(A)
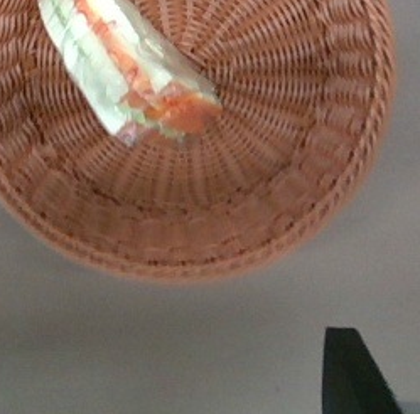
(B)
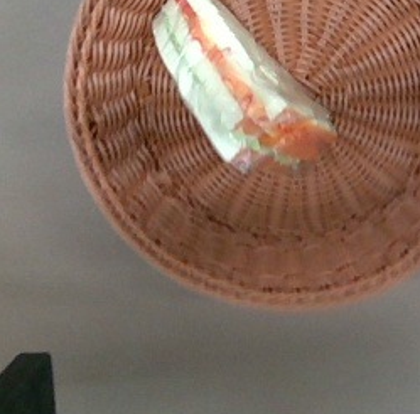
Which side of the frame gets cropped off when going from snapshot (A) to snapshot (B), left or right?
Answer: right
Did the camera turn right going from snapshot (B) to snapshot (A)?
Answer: yes
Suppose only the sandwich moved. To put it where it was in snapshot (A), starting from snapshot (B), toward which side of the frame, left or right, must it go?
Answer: left
